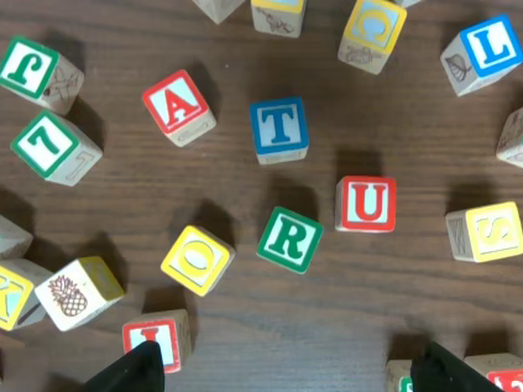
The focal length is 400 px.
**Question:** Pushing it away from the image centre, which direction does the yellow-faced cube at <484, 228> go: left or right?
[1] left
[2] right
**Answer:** [2] right

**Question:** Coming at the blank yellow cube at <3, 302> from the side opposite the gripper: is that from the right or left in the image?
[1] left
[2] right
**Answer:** [1] left

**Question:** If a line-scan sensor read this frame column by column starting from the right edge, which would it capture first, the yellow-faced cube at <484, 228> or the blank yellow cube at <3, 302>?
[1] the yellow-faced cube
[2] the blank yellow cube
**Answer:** [1] the yellow-faced cube

